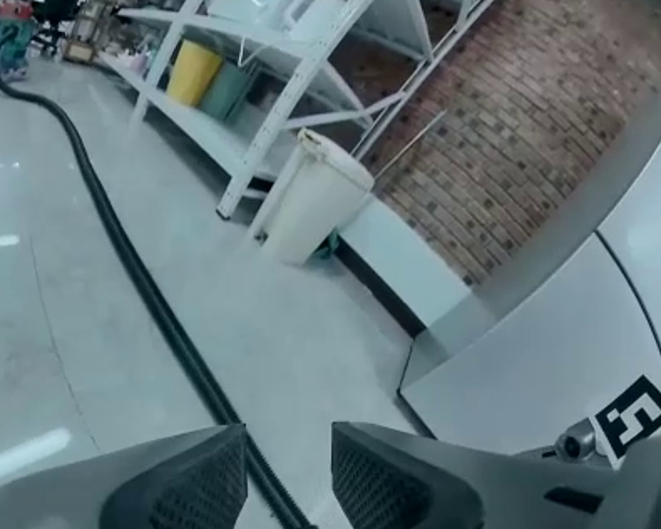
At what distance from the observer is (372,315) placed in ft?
3.480

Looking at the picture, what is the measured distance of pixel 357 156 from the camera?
4.015ft

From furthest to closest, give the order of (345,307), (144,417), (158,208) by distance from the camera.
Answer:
(345,307)
(158,208)
(144,417)

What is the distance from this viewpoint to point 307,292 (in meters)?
0.839

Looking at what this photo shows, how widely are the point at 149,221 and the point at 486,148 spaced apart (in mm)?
1332

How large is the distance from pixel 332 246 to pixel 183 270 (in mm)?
707

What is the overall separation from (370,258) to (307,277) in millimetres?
443

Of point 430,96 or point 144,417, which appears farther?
point 430,96

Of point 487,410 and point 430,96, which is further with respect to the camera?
point 430,96

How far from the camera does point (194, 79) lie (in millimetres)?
1001

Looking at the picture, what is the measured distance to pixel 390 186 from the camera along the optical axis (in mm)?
1242

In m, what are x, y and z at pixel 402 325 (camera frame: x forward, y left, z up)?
(1.199, -0.352, -0.288)

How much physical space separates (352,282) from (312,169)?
0.612m

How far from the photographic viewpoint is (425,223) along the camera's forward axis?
1.188 metres

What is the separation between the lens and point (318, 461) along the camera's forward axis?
15.21 inches

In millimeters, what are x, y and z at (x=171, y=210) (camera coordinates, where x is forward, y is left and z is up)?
(666, 467, 177)

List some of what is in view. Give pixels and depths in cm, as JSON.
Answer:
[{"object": "hose", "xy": [129, 260], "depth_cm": 41.1}]

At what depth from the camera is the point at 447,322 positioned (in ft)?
3.159
